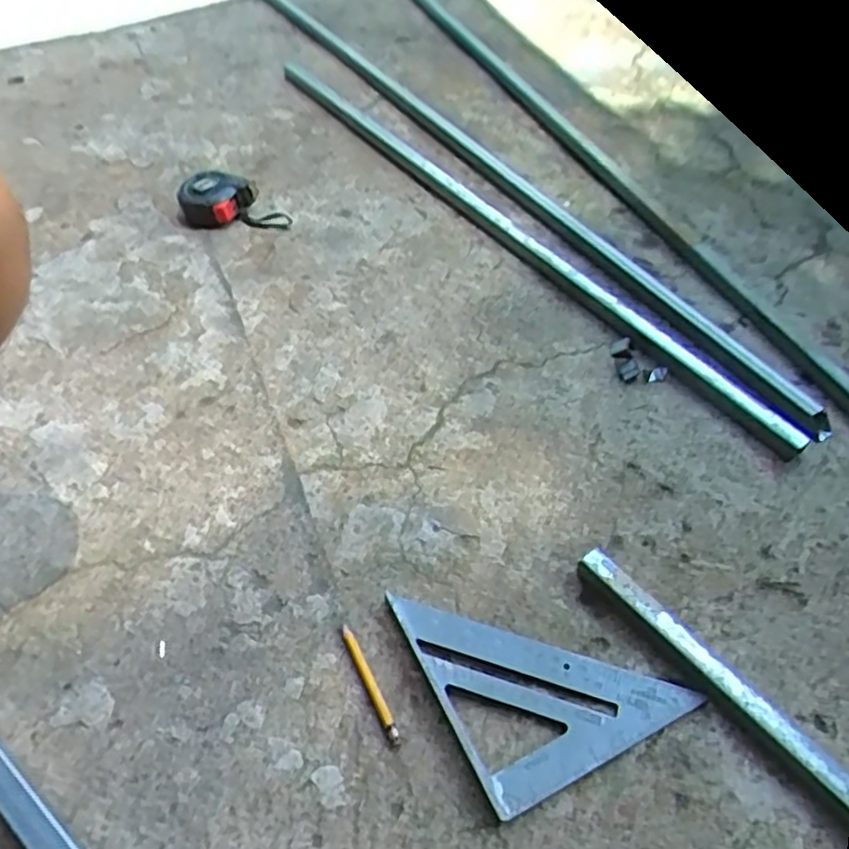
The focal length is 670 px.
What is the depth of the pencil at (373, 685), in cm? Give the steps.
Edge pixels: (343, 625), (398, 746)
Real span across the view ≈ 9.9 cm
Span in pixels = √((398 - 343)² + (746 - 625)²) = 133 px
Distance = focal length · real span / span in pixels = 670 · 9.9 / 133 = 49.9 cm
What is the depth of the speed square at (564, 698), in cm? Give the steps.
Edge pixels: (385, 596), (705, 701)
Real span across the view ≈ 25.6 cm
Span in pixels = √((705 - 385)² + (701 - 596)²) = 337 px
Distance = focal length · real span / span in pixels = 670 · 25.6 / 337 = 50.9 cm
